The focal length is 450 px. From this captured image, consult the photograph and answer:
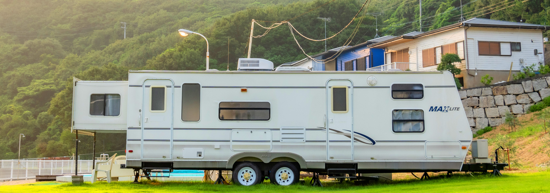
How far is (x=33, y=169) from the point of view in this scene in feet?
72.9

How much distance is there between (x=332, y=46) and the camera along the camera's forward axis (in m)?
56.9

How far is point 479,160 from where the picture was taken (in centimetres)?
1052

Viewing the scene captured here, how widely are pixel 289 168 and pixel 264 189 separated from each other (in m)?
0.99

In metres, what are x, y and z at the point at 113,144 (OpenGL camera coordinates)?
(-21.52, -6.38, -59.49)

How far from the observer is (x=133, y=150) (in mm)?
10161

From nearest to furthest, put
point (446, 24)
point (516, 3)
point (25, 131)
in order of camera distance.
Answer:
point (516, 3) < point (446, 24) < point (25, 131)

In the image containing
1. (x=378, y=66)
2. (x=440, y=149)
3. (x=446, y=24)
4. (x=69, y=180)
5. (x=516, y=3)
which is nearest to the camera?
(x=440, y=149)

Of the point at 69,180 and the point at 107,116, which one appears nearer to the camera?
the point at 107,116

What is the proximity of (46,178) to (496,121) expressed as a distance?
817 inches

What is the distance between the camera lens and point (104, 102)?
1067 centimetres

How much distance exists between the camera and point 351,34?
55.6m

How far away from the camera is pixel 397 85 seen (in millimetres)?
10327

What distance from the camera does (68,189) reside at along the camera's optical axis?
9775mm

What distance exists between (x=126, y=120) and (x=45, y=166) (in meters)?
15.3

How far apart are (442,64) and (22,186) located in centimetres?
2241

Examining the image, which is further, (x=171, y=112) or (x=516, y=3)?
(x=516, y=3)

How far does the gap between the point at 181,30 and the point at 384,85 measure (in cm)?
935

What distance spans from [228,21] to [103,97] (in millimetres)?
54145

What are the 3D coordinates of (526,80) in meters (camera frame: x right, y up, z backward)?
(12.16, 0.76, -21.67)

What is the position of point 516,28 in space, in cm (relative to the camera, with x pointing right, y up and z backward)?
(1460, 410, -2710)

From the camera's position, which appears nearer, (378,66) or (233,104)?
(233,104)

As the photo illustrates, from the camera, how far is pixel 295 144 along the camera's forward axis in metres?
10.2
